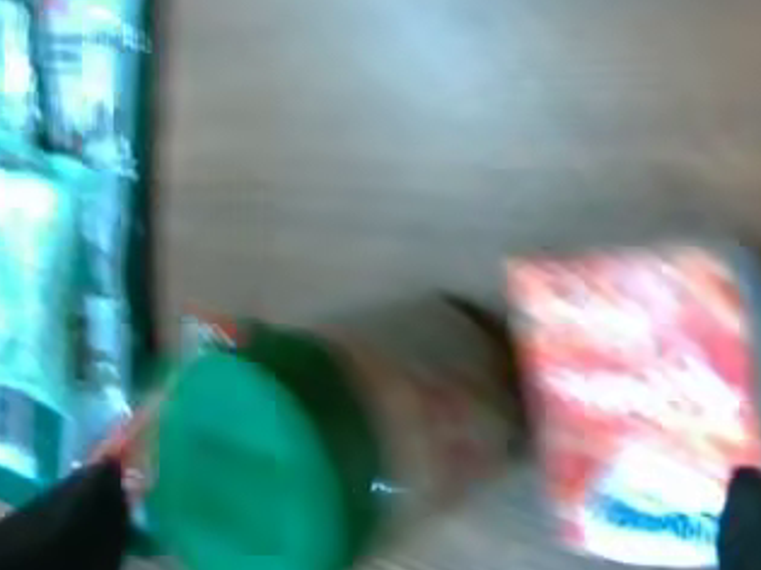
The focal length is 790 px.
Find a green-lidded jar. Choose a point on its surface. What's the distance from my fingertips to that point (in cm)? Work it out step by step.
Where the fingertips would meet: at (420, 503), depth: about 9.5 cm
Green-lidded jar: at (341, 423), depth: about 17.5 cm
Ahead = object depth - fingertip depth = 17.5 - 9.5 = 8.0 cm
Right of the fingertips: about -1.8 cm
Down from the fingertips: about 1.1 cm
Total distance = sqrt(ahead^2 + right^2 + down^2) = sqrt(8.0^2 + (-1.8)^2 + 1.1^2) = 8.3 cm
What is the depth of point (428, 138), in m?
0.24
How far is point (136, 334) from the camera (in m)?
0.33
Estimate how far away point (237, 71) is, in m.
0.29
